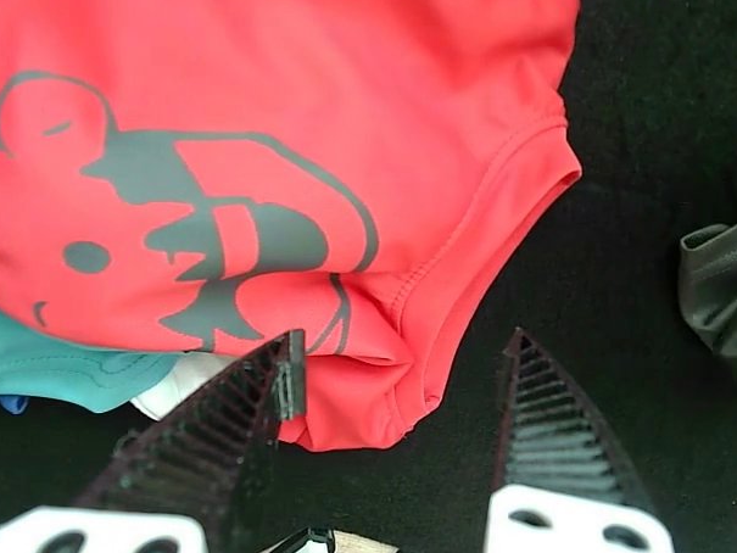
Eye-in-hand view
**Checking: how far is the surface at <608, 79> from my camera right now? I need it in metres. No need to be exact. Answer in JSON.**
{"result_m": 0.24}

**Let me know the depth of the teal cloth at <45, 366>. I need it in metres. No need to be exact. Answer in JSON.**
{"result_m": 0.22}

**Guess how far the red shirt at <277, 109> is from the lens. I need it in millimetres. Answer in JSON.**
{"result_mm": 159}

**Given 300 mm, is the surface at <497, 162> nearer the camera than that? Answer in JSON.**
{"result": true}

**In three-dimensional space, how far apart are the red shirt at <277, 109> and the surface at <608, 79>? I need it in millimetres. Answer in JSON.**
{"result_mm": 156}

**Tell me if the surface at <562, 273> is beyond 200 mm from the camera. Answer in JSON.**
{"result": true}

